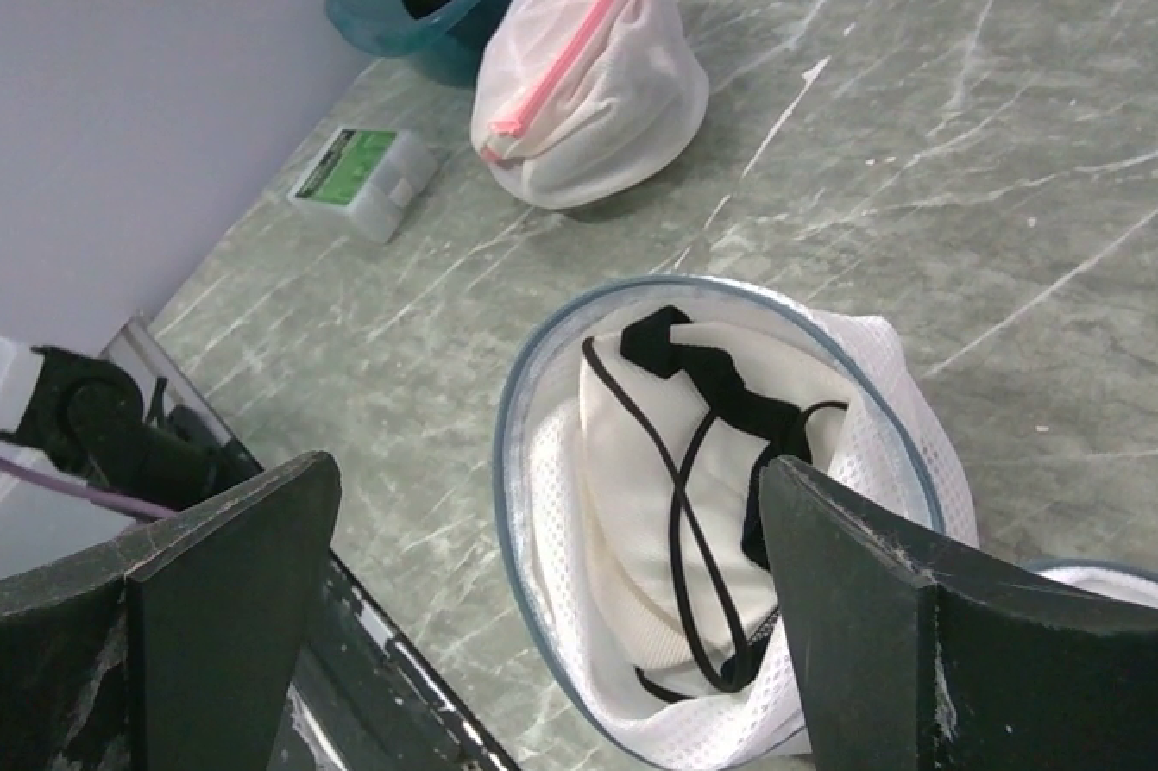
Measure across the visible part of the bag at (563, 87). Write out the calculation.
Real size: about 14.3 cm
Edges: (478, 87), (708, 87)
Size in pixels = 708 - 478 = 230 px
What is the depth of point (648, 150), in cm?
45.1
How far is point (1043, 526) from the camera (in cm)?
29.0
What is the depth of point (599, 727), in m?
0.236
